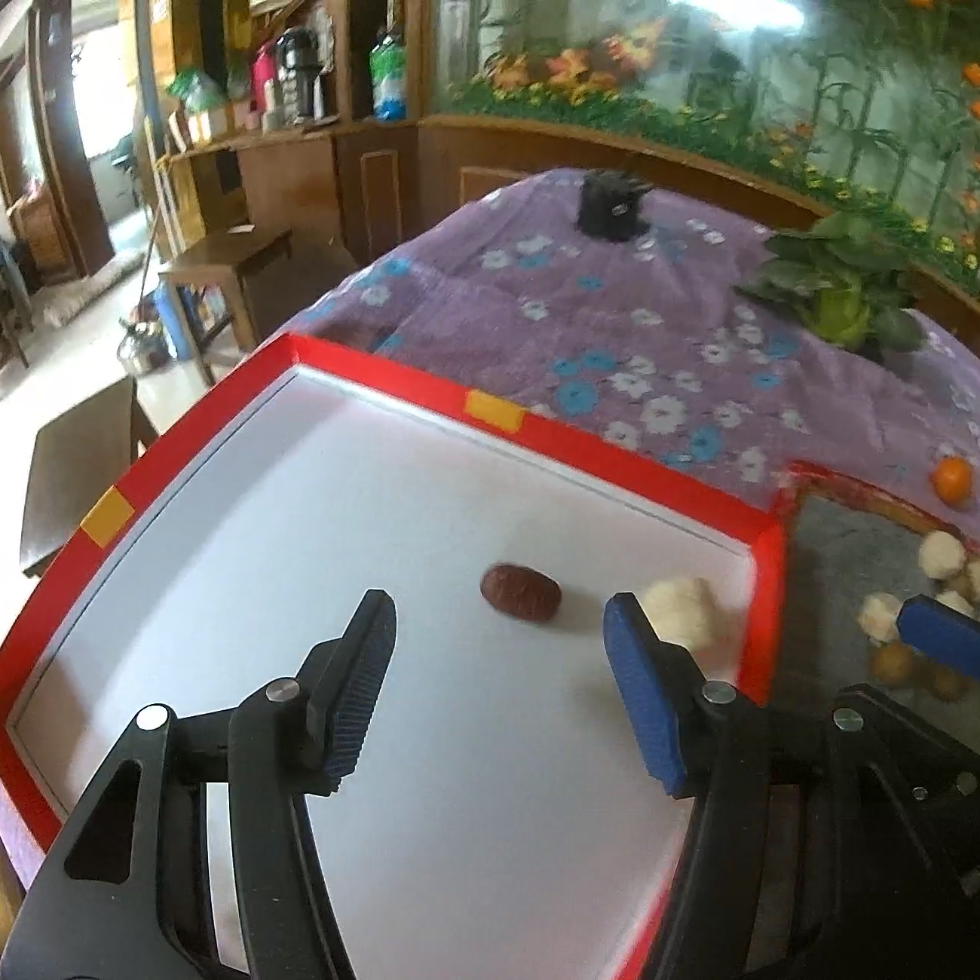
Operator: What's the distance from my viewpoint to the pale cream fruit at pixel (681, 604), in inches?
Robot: 5.7 in.
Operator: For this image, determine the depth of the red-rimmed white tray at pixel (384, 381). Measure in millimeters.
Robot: 217 mm.
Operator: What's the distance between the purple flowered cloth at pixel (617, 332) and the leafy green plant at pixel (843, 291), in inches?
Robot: 8.3 in.
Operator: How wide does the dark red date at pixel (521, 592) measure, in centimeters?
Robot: 1.9 cm.
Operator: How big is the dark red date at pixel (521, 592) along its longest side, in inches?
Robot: 1.2 in.
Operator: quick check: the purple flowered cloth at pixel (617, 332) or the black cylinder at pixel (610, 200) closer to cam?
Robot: The purple flowered cloth.
